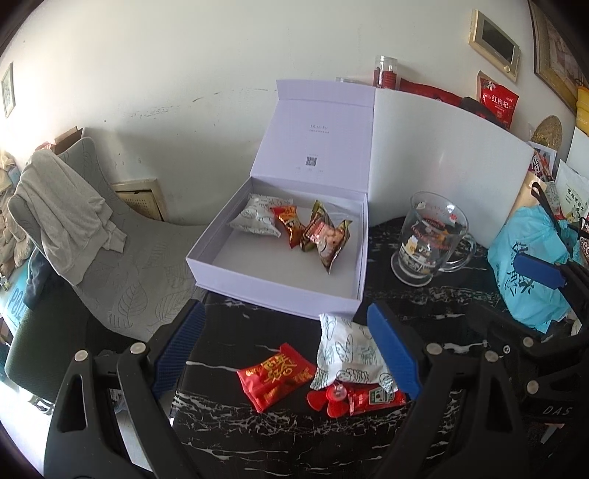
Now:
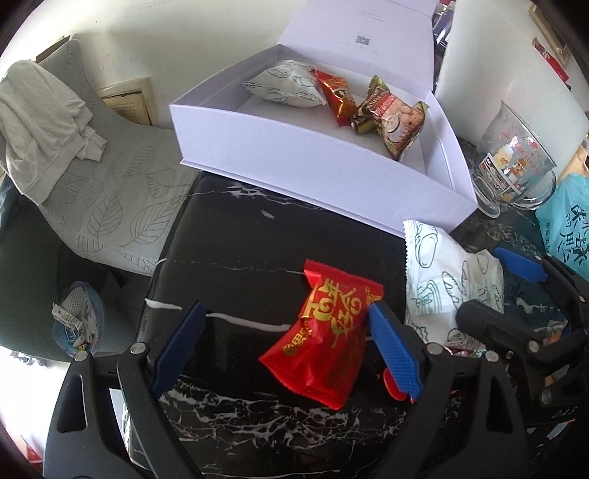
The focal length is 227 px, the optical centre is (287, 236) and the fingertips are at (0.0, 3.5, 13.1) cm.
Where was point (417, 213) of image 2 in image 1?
[329, 309]
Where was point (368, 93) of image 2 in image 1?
[311, 218]
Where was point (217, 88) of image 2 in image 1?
[212, 233]
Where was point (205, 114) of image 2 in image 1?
[207, 267]
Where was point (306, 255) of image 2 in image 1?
[268, 337]
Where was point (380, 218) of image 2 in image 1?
[310, 313]
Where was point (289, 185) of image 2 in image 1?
[256, 300]
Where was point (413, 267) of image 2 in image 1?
[324, 339]
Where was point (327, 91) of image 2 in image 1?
[281, 224]
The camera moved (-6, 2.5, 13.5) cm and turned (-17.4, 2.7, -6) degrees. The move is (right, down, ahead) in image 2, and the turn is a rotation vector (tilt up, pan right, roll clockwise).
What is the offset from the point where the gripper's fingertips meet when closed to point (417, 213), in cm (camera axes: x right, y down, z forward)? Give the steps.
Match in image 1: (329, 309)
Lens distortion: too large to triangulate
Depth by eye ≈ 13.5 cm
Right of the camera ≈ 8.8 cm
Down from the camera ≈ -1.6 cm
Offset = (right, down, depth) - fingertips = (8.8, -1.6, 13.5) - (0.0, 3.5, 13.1) = (8.8, -5.1, 0.4) cm
Would closing now pinch that exact spot? no
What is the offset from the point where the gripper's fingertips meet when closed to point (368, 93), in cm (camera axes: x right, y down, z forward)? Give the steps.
Match in image 1: (311, 218)
Lens distortion: too large to triangulate
Depth by eye ≈ 20.3 cm
Right of the camera ≈ 9.0 cm
Down from the camera ≈ -15.8 cm
Offset = (right, down, depth) - fingertips = (9.0, -15.8, 20.3) - (0.0, 3.5, 13.1) = (9.0, -19.3, 7.2) cm
Would closing now pinch that exact spot? no
